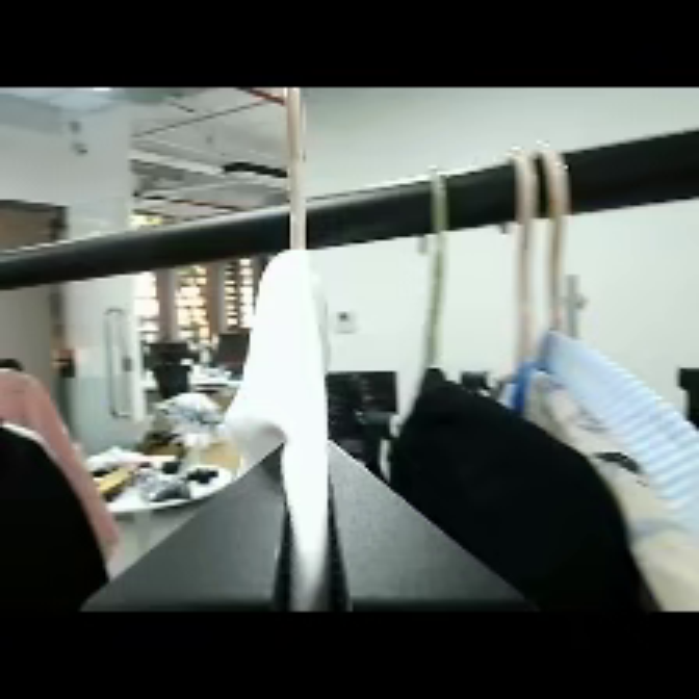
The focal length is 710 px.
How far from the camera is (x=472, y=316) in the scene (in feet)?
16.121

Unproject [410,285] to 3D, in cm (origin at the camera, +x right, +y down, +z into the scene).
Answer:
(76.8, -71.7, 514.5)

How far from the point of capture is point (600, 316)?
169.85 inches

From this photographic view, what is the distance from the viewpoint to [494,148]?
15.963ft

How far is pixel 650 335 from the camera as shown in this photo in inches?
165.56

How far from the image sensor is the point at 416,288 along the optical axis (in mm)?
5136

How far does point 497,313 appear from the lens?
16.056ft

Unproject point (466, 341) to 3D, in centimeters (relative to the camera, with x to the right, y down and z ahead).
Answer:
(111.6, -29.8, 489.9)

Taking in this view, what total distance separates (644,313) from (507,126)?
1.593 m

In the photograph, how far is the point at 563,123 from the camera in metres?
4.682

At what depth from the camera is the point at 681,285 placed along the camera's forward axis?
162.61 inches

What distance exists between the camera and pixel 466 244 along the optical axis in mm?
4893

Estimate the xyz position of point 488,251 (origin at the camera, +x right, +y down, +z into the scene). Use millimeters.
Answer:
(1260, -914, 4881)
